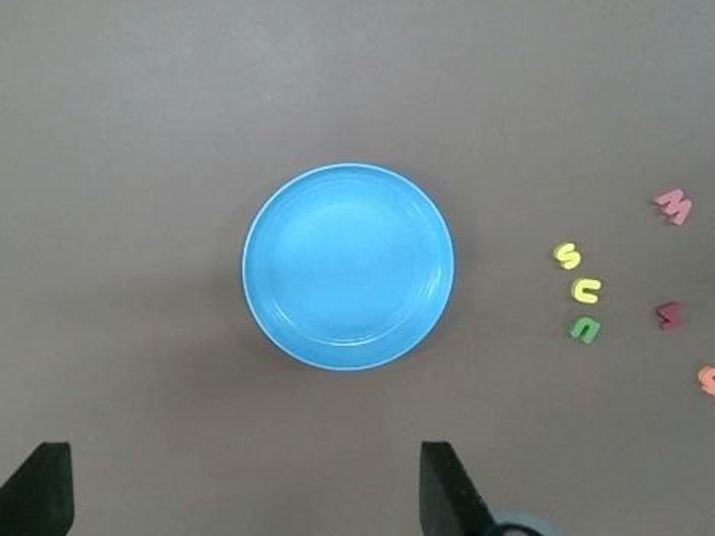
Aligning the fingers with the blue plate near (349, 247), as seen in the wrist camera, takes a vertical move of 1.2cm up.
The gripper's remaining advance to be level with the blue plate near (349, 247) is 40.4cm.
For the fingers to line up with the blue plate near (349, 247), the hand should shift 7.1cm right.
